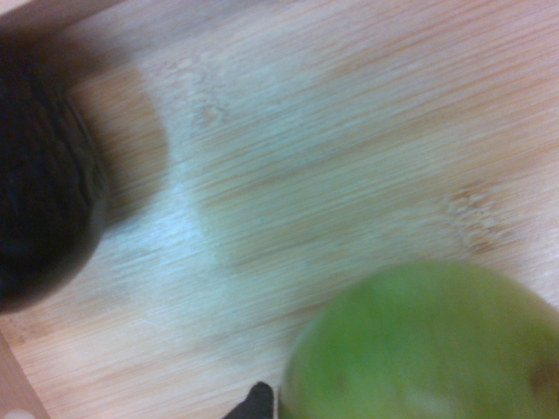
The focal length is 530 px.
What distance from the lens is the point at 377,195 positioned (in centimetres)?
13.2

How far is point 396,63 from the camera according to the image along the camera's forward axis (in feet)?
0.404

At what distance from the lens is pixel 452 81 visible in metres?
0.124

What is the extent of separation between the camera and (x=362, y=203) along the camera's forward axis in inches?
5.24

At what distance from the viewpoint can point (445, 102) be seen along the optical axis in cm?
12.5

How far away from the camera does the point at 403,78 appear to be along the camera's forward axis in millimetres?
124

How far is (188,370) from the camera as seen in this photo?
148 mm

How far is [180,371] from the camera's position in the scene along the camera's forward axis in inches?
5.83
